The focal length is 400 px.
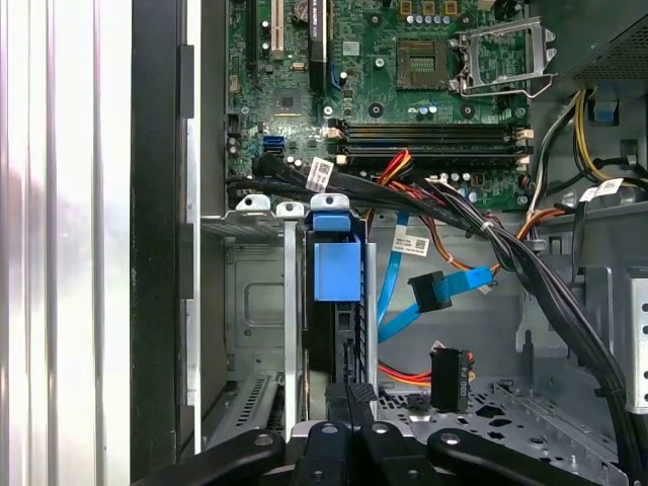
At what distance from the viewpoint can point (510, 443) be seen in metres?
0.239

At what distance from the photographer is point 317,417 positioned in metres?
0.182

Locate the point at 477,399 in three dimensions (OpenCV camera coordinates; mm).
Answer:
(122, 119, 313)

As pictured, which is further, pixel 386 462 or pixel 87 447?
pixel 87 447

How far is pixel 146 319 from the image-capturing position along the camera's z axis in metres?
0.161

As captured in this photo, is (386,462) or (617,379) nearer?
(386,462)

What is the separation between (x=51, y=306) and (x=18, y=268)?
4.2 cm

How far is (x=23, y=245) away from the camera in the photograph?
334mm

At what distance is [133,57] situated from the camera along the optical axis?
0.163m

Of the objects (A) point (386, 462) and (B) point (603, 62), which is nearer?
(A) point (386, 462)

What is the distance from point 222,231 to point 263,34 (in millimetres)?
170

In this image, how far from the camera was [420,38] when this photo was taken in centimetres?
32.5

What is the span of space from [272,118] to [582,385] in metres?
0.294

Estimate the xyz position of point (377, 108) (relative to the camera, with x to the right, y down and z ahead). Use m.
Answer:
(0.045, -0.111, 0.323)

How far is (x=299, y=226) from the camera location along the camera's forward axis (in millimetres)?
187

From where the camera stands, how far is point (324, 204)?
17.9 centimetres

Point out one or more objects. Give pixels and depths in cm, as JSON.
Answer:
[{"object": "disk", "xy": [336, 272], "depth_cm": 18.0}]

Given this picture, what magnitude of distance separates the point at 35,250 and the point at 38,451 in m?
0.167
